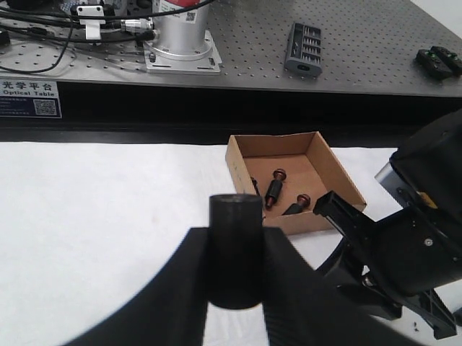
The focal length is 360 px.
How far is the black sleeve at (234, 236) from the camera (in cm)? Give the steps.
Actual size ~ 3.5 cm
Opposite edges: (233, 309), (236, 194)
Size in pixels = sqrt((236 - 233)**2 + (309 - 194)**2) = 115 px
Depth = focal length * actual size / size in pixels = 360 * 3.5 / 115 = 11.0 cm
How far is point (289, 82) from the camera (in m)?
0.646
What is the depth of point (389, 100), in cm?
69.4
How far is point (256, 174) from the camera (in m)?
0.531
